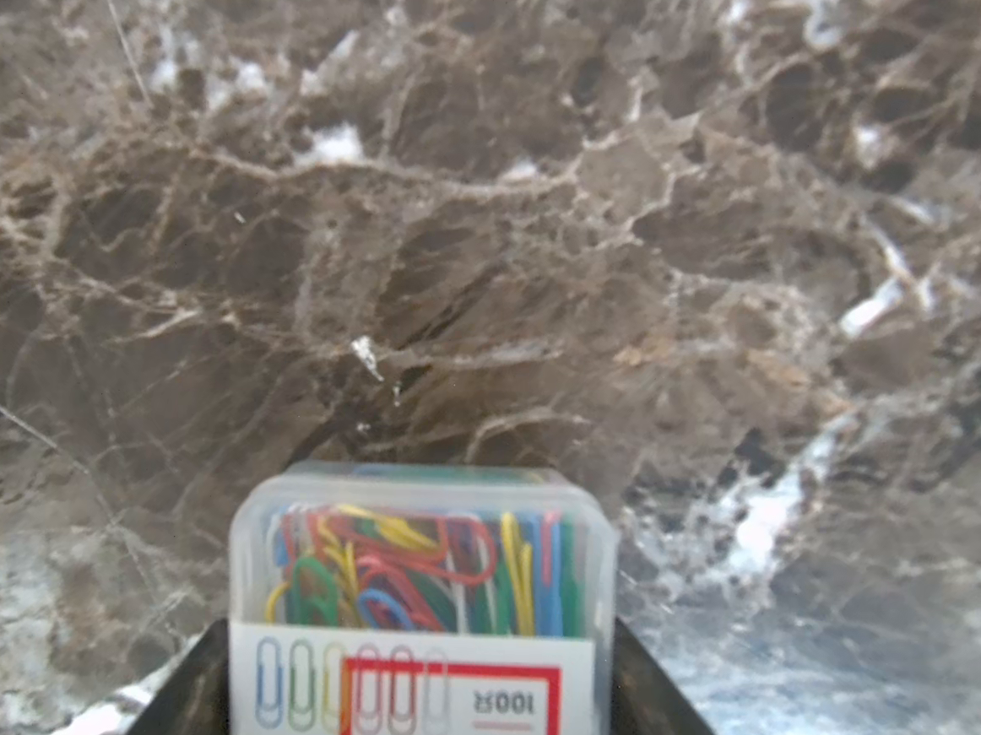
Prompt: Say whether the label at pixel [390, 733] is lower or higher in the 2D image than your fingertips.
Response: In the 2D image, the label at pixel [390, 733] appears lower than the fingertips.

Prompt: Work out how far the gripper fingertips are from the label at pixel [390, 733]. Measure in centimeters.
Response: 2.2 centimeters, roughly.

